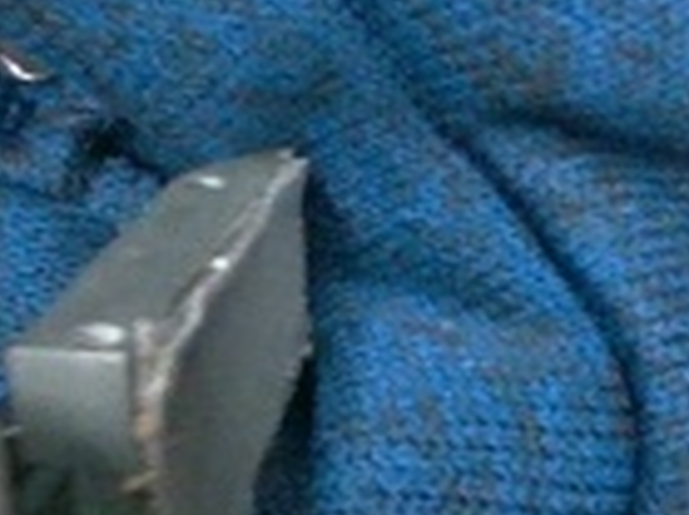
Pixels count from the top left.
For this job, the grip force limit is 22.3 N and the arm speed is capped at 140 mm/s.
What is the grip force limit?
The grip force limit is 22.3 N.
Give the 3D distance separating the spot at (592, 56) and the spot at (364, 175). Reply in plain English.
The distance from the spot at (592, 56) to the spot at (364, 175) is 2.6 centimeters.
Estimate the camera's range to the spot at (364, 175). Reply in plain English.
The estimated depth of the spot at (364, 175) from the camera is 9.3 centimeters.
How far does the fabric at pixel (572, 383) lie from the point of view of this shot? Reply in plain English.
The camera is separated from the fabric at pixel (572, 383) by 8.7 centimeters.
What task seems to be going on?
Handling a piece of cloth
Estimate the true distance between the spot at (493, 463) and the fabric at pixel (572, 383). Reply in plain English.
The real-world distance between the spot at (493, 463) and the fabric at pixel (572, 383) is approximately 0.9 centimeters.
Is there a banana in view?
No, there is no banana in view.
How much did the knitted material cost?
I can't tell its price from a photo.
